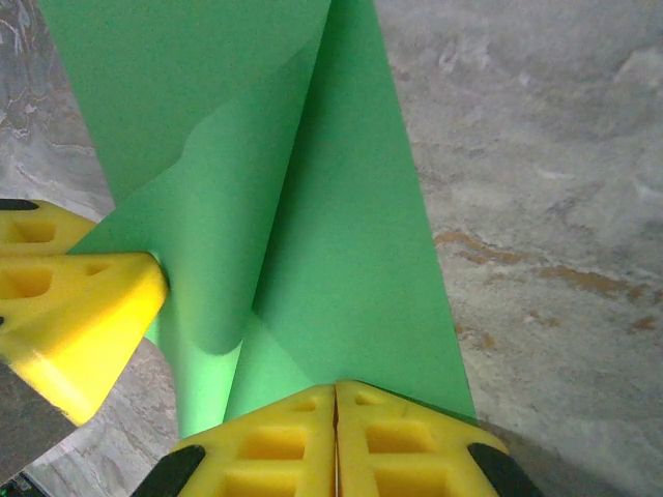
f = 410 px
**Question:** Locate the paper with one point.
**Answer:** (352, 229)

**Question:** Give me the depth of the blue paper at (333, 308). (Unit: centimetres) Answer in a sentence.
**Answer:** I'd need a view that shows the blue paper, and this one doesn't.

